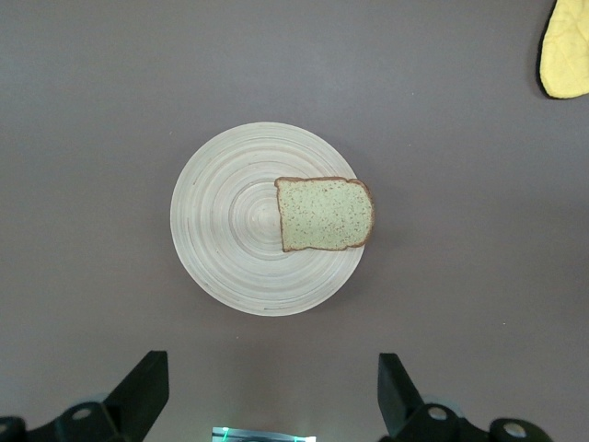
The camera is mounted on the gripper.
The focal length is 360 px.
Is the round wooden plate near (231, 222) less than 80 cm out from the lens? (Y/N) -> Y.
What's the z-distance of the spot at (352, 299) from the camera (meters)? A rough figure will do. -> 0.60 m or so.
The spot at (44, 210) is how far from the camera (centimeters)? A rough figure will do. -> Somewhere near 58 cm.
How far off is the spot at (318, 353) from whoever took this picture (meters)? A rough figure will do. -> Somewhere near 0.63 m.
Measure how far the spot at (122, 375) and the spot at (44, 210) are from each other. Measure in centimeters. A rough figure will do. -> I get 32 cm.
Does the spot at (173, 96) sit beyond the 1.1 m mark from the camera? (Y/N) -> N.
